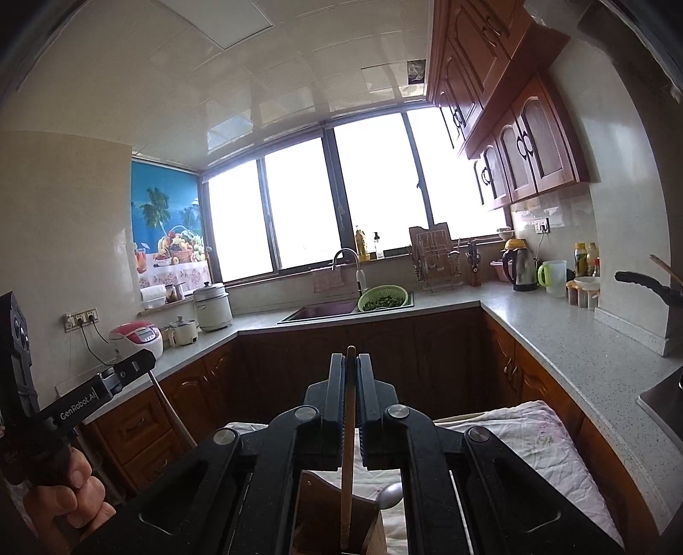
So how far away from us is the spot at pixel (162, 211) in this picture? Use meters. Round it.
Looks like 1.72m.
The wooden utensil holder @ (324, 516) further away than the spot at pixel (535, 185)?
No.
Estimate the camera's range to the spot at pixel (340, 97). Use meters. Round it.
It's 1.57m away.
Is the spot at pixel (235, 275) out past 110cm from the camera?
Yes.
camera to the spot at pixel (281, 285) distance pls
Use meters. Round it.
Depth: 2.08m.
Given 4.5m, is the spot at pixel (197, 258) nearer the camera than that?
Yes.
